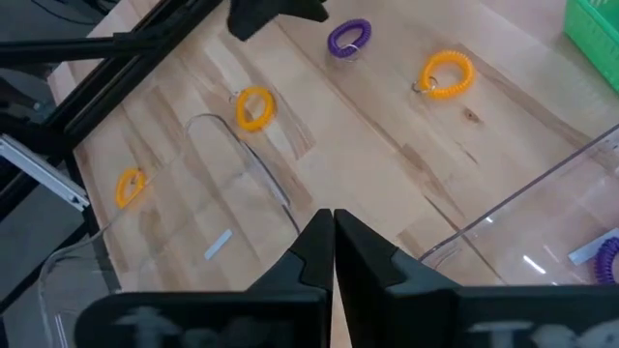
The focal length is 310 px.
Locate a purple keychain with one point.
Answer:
[610,256]

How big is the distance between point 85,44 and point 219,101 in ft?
0.61

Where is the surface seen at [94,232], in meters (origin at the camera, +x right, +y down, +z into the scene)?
(-0.308, 0.083, 0.447)

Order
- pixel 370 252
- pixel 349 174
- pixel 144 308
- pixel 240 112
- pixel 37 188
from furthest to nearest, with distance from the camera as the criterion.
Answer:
pixel 37 188, pixel 240 112, pixel 349 174, pixel 370 252, pixel 144 308

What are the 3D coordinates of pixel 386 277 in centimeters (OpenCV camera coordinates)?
(1.5, 2.1, 6.2)

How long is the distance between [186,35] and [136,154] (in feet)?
0.63

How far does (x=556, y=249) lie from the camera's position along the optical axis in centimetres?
25.4

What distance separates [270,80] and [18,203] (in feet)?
1.56

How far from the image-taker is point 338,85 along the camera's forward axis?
36.0 cm

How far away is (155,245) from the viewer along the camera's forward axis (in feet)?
1.32

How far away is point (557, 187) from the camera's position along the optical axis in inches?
10.37

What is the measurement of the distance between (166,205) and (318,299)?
1.382 ft

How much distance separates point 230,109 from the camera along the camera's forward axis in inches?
16.10

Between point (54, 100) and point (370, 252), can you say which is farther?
point (54, 100)

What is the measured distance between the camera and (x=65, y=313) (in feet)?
1.04

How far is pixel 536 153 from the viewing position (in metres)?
0.28

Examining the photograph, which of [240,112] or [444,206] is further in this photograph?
[240,112]

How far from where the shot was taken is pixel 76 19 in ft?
4.42
